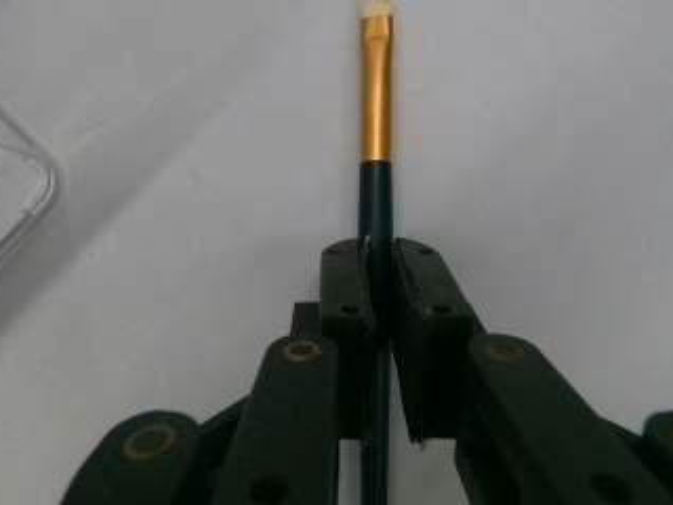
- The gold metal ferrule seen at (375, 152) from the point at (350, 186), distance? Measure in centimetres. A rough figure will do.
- roughly 1 cm
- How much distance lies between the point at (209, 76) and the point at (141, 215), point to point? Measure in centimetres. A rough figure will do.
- Around 4 cm, point to point.
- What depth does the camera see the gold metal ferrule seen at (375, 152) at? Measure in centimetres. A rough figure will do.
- 11 cm or so.
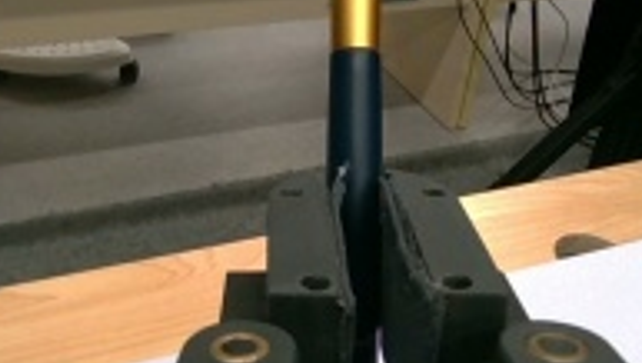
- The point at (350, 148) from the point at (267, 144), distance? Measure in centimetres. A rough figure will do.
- roughly 154 cm
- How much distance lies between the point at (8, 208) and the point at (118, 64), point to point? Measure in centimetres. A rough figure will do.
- Around 52 cm, point to point.
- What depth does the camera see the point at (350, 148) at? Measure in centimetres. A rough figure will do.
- 9 cm or so.
